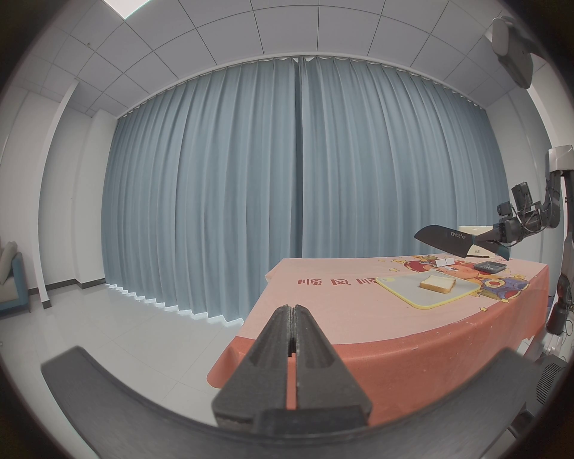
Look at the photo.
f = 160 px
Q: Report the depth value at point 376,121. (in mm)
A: approximately 1141 millimeters
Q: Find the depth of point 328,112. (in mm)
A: approximately 1167 millimeters
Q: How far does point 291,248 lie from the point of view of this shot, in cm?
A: approximately 119.9 centimeters
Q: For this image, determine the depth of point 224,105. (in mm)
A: approximately 1283 millimeters
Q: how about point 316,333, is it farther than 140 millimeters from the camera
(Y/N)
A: N
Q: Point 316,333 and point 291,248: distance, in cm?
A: approximately 114.7 centimeters
